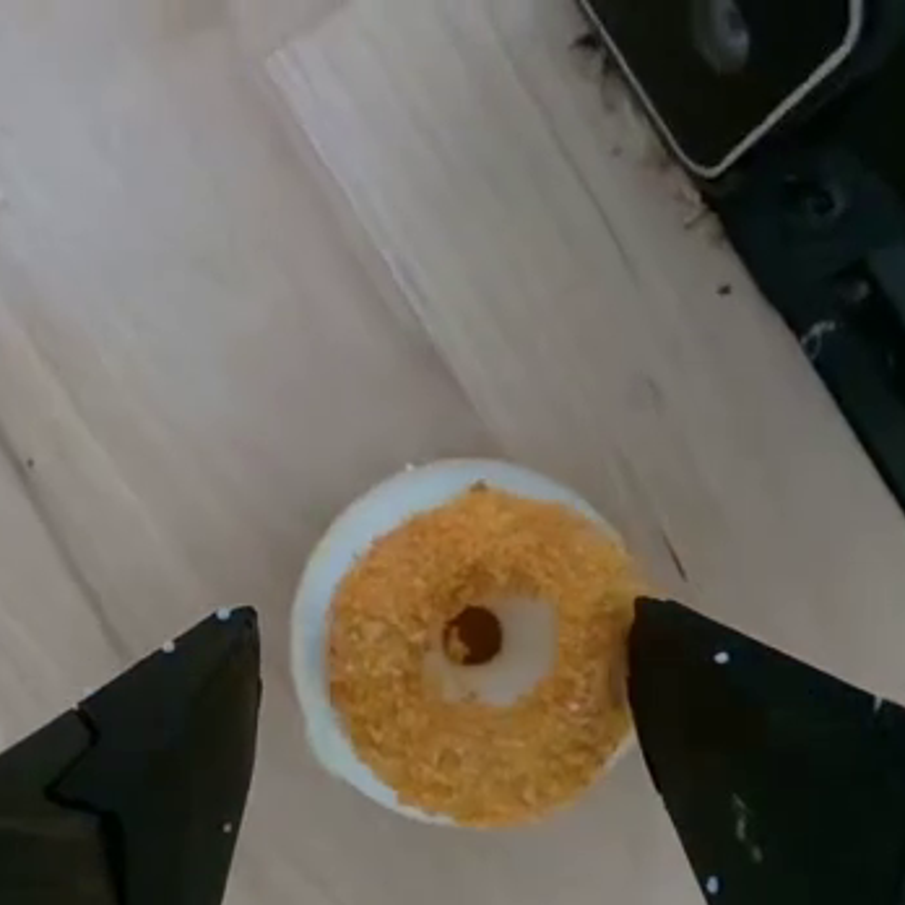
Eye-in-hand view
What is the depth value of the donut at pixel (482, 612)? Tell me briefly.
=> Roughly 0.103 meters from the viewpoint.
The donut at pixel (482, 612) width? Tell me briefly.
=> It measures about 0.036 meters.
